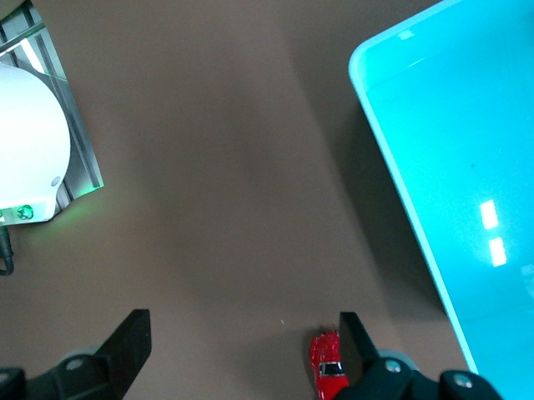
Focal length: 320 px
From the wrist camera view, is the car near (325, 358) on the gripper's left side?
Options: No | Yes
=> No
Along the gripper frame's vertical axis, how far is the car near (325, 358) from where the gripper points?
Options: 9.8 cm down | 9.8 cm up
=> 9.8 cm down
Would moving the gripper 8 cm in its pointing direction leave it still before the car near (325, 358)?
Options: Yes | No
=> Yes
